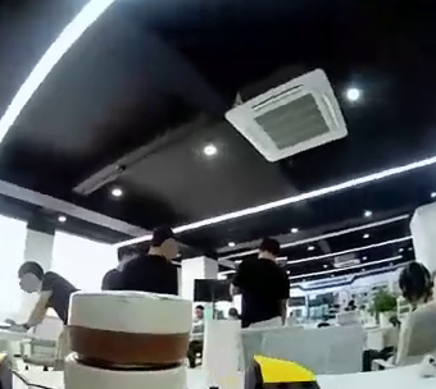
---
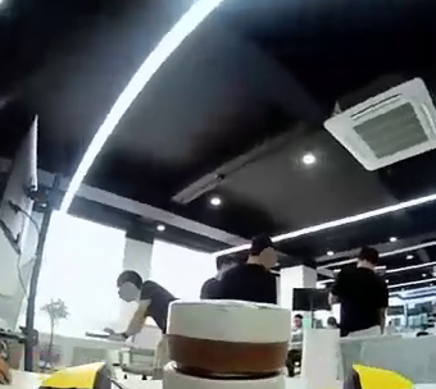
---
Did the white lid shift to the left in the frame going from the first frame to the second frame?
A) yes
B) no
B
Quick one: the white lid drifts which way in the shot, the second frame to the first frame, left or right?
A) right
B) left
B
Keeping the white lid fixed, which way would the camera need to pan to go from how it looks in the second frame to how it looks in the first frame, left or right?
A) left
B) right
B
